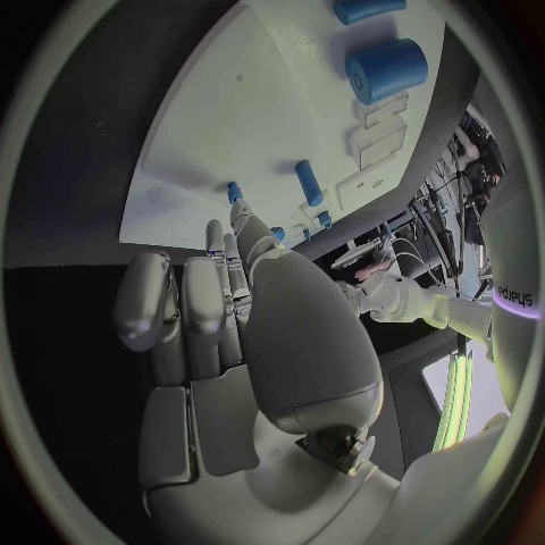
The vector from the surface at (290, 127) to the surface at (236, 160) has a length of five centimetres.
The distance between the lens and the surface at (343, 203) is twenty-seven centimetres.
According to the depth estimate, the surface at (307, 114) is ten centimetres from the camera.
